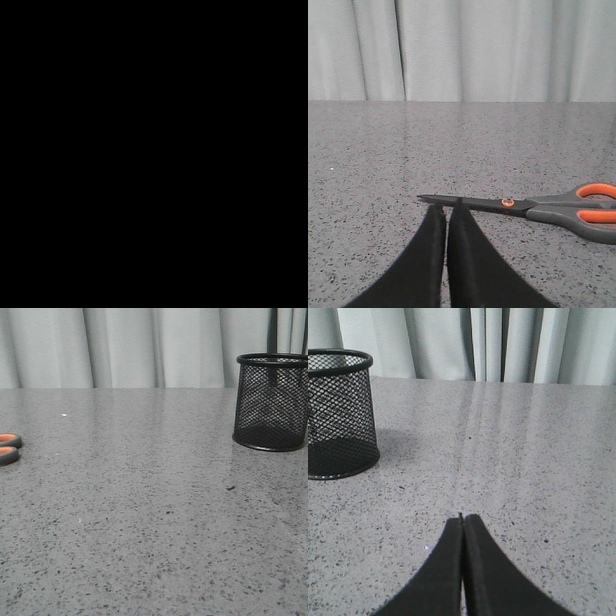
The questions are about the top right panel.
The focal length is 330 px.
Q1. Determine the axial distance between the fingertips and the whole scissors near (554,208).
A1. 5 in.

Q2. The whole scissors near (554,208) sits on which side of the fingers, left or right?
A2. Right.

